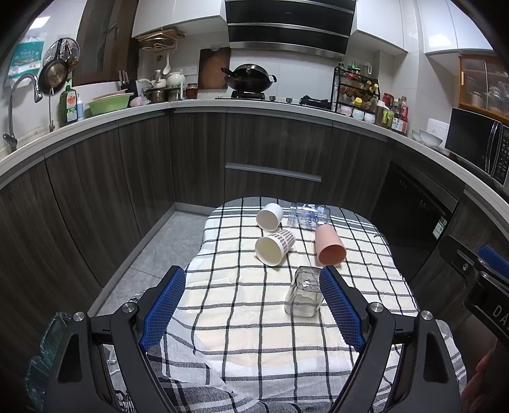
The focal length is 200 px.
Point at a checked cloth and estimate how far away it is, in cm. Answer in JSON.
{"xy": [241, 305], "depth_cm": 35.7}
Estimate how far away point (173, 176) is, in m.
1.286
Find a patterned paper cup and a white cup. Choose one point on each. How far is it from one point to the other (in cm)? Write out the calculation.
Patterned paper cup: at (274, 247), depth: about 42.8 cm
White cup: at (269, 217), depth: about 54.4 cm
Difference in the image plane: about 6.6 cm
Depth difference = 54.4 - 42.8 = 11.6 cm
Straight-line distance = sqrt(difference in the image plane^2 + depth difference^2) = sqrt(6.6^2 + 11.6^2) = 13.3 cm
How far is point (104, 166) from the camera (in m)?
0.649
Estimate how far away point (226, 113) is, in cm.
100.3
